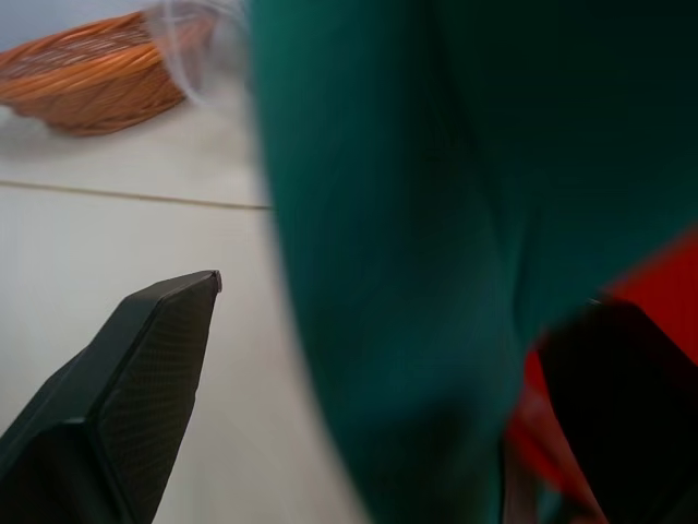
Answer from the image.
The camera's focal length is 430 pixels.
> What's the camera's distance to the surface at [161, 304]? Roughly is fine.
Looks like 7 centimeters.
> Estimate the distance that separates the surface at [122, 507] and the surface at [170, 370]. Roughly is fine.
2 centimeters
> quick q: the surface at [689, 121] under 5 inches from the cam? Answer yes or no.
yes
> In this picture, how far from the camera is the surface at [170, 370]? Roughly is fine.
About 7 centimeters.
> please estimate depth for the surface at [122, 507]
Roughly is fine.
It's about 6 centimeters away.
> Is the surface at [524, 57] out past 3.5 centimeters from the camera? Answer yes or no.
yes
